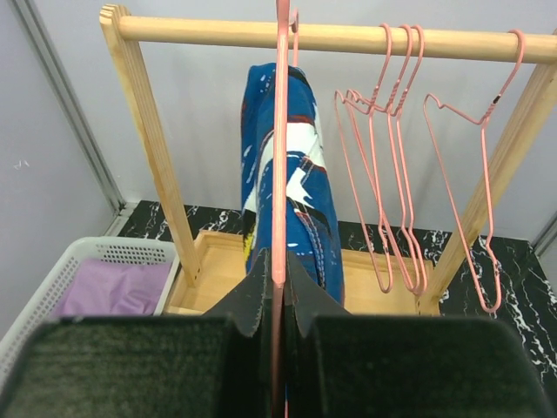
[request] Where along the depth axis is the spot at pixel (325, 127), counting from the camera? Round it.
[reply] 76 cm.
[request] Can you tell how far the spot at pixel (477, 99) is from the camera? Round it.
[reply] 66 cm.
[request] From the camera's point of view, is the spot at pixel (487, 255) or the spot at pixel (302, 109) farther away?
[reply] The spot at pixel (487, 255).
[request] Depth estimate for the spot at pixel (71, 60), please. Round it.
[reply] 74 cm.
